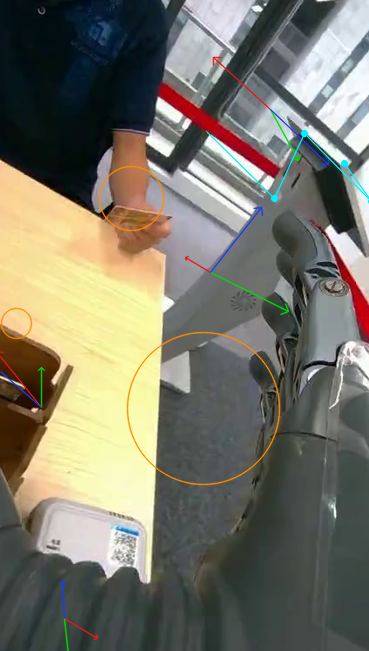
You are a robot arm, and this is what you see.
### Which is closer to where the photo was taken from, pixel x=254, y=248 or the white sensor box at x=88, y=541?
the white sensor box at x=88, y=541

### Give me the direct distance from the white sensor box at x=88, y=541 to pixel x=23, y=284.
27.8 cm

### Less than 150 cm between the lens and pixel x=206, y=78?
nope

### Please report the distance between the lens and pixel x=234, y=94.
300.2 cm

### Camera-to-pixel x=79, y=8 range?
59.8 cm

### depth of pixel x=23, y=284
41.8 cm

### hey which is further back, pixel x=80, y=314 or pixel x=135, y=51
pixel x=135, y=51

